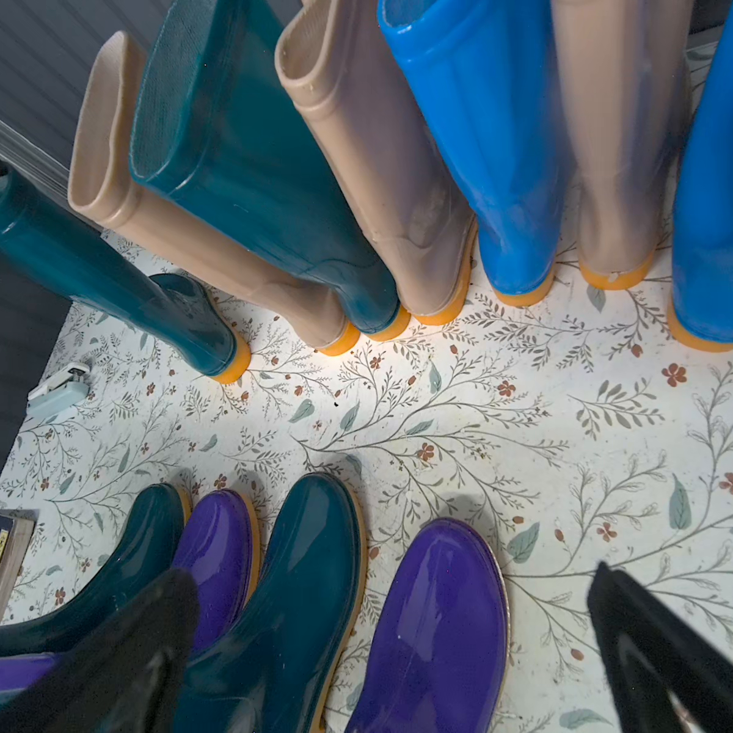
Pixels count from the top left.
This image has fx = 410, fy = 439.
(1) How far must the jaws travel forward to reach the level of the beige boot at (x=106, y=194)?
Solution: 17.2 cm
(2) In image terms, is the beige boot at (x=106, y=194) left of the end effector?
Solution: yes
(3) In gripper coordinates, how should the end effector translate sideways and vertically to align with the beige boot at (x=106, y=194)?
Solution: left: 16.0 cm and up: 6.3 cm
